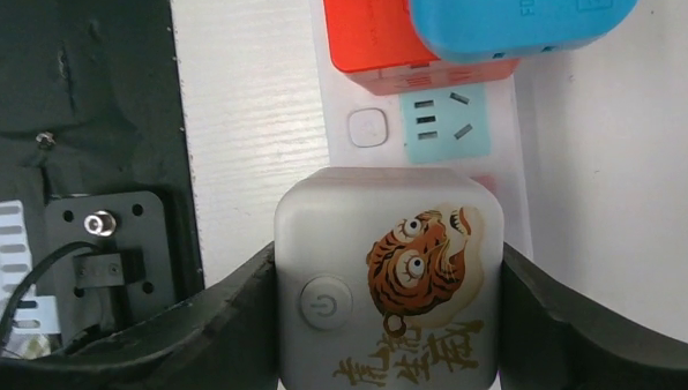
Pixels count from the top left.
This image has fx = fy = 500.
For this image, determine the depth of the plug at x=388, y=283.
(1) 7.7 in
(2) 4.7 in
2
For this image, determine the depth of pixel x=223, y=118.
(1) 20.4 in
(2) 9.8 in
2
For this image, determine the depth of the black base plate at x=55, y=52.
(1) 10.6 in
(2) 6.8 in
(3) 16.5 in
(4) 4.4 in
1
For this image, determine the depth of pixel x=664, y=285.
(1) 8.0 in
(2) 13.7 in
1
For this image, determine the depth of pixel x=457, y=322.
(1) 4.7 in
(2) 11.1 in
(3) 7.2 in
1
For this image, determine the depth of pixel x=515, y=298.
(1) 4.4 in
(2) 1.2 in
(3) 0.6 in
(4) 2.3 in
1
